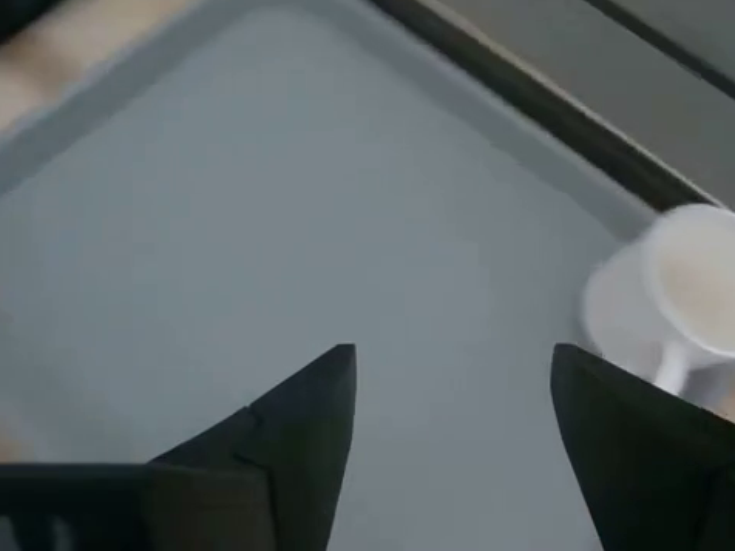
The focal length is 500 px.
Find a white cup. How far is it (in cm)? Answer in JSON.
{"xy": [690, 297], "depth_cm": 26.5}
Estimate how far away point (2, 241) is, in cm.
29.9
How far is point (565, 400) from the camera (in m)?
0.097
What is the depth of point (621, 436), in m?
0.077
